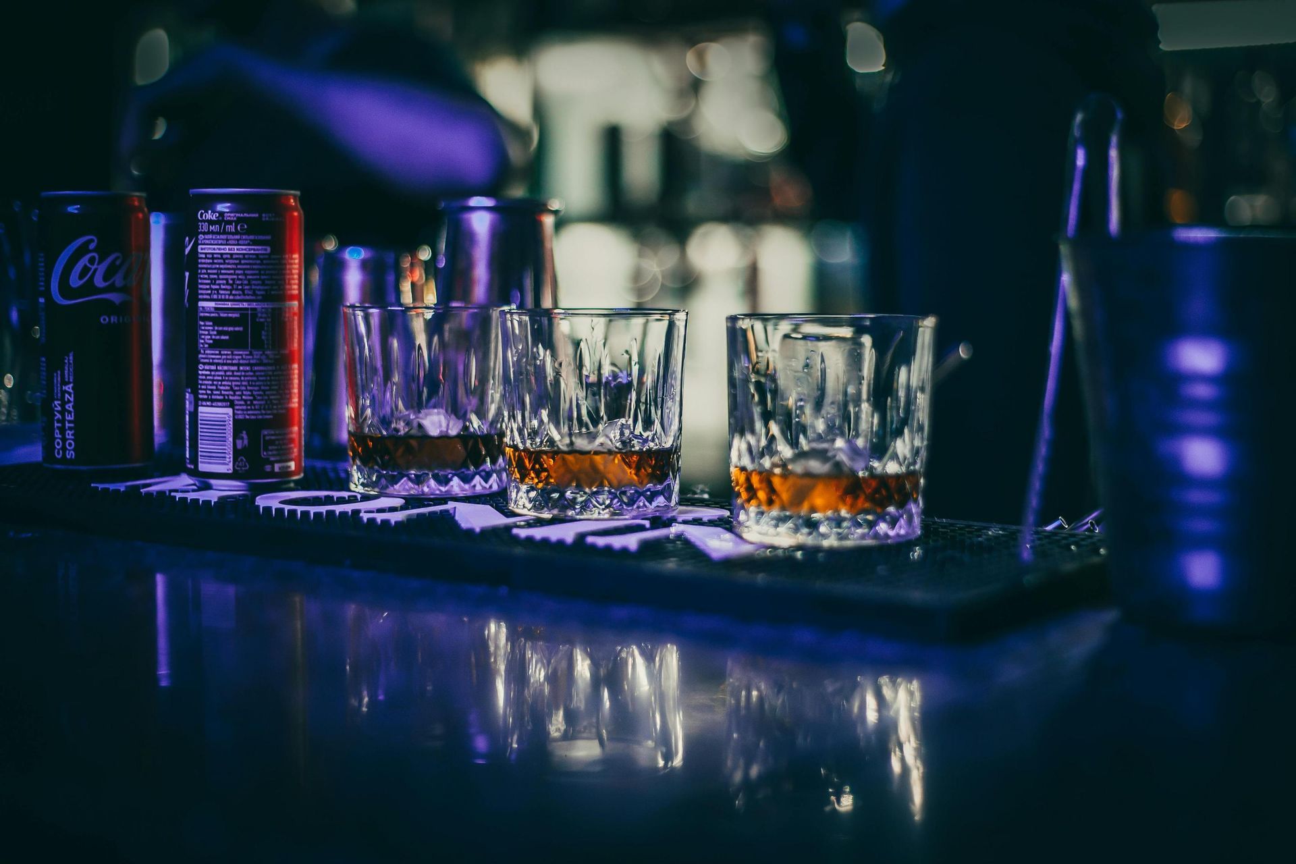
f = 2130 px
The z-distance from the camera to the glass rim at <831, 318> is 89 cm.
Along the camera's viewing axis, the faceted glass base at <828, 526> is 89 cm out.
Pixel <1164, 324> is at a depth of 78 cm.
